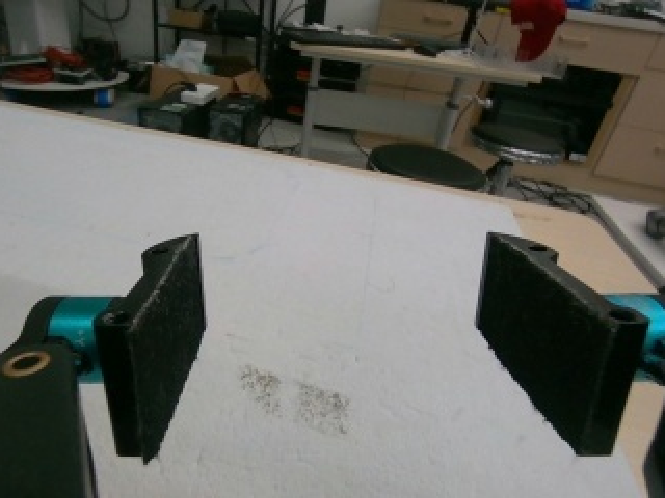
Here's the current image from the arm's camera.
camera-to-point at (599, 100) distance (centimeters) = 245.9
range the point at (294, 422) to the point at (213, 156) (centimeters) = 31.5
viewer distance to the point at (294, 422) (centimeters) = 18.9
larger camera distance the point at (659, 198) or the point at (36, 189) = point at (659, 198)
the point at (466, 440) distance from viewpoint (centimeters) = 19.6
the point at (213, 156) depth from viewpoint (centimeters) = 43.7
depth reading for the point at (383, 34) (centimeters) = 241.8
